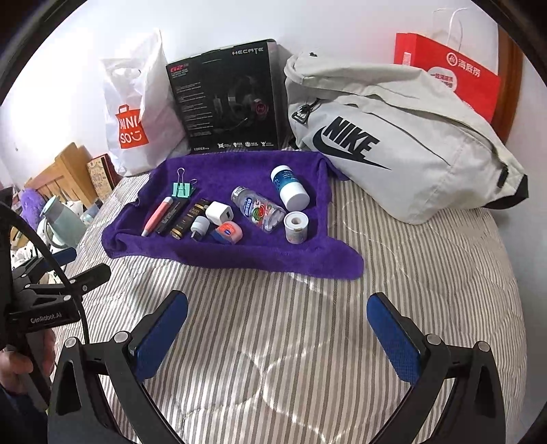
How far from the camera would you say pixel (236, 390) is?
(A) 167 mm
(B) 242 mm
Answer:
A
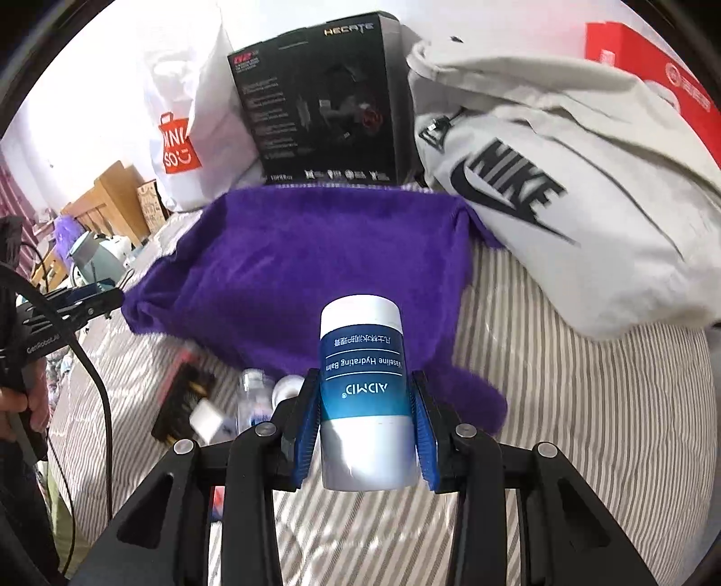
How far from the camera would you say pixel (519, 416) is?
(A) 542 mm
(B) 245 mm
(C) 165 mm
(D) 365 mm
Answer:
C
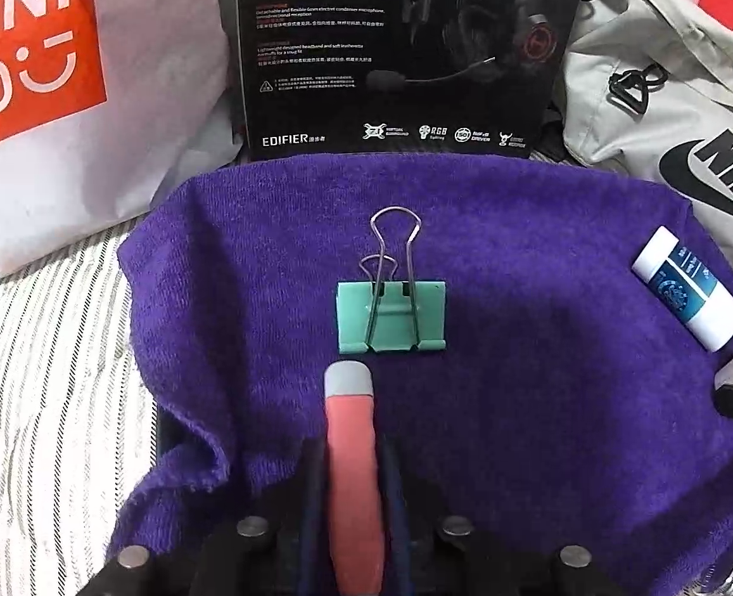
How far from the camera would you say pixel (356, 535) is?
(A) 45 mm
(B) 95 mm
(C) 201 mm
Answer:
B
